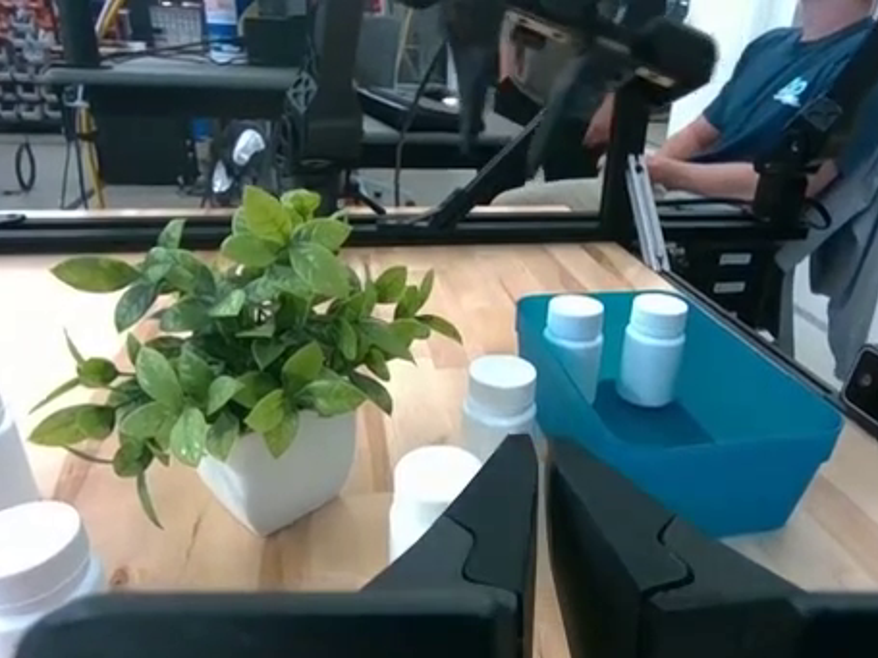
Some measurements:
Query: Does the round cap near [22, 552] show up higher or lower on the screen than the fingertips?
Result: The round cap near [22, 552] is lower in the picture.
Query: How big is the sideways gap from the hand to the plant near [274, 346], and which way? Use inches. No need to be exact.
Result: My estimate is 4 in to the left.
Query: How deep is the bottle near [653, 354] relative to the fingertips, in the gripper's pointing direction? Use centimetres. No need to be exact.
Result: 31 cm in the pointing direction.
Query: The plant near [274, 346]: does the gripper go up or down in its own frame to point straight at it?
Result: In the gripper's own frame, pointing straight at the plant near [274, 346] requires the gripper to move down.
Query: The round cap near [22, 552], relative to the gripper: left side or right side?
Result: My answer: left.
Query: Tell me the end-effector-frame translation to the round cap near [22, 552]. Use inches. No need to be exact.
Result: The gripper should go 6 in to the left, 3 in down and 3 in forward.
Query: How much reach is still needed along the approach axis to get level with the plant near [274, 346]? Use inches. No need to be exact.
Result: About 5 in along the axis.
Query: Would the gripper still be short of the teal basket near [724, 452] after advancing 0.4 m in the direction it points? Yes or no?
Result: no
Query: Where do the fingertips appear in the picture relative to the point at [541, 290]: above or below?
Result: In the picture, the fingertips are below the point at [541, 290].
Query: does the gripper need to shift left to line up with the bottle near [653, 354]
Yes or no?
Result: no
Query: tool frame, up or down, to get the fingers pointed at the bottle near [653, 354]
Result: For pointing at the bottle near [653, 354], the required vertical shift in the tool frame is down.
